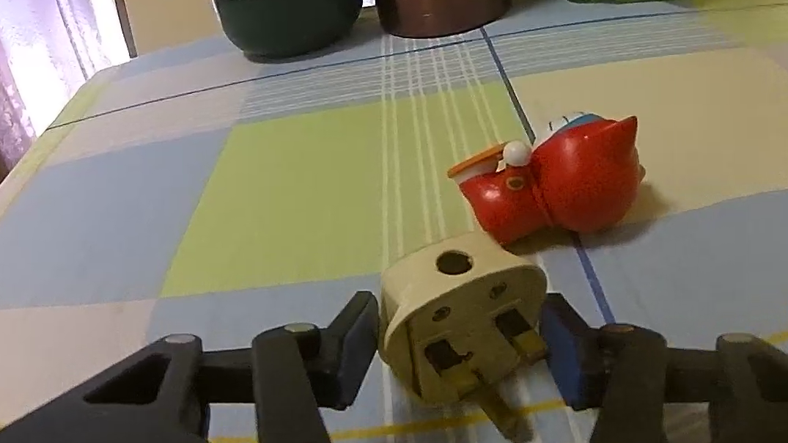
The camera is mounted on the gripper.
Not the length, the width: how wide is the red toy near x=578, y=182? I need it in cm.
3.5

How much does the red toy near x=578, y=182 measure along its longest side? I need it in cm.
6.3

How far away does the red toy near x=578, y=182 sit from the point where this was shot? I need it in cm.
18.6

